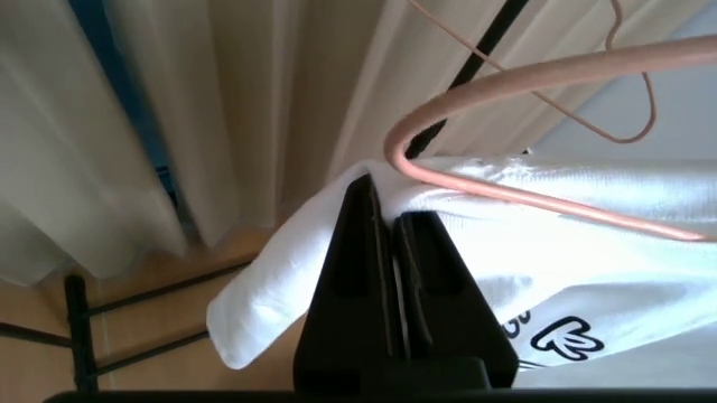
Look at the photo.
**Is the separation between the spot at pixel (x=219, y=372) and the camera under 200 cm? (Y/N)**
Y

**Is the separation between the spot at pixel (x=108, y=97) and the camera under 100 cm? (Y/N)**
Y

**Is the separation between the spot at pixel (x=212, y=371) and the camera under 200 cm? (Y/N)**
Y

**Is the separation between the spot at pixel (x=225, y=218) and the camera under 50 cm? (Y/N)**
N

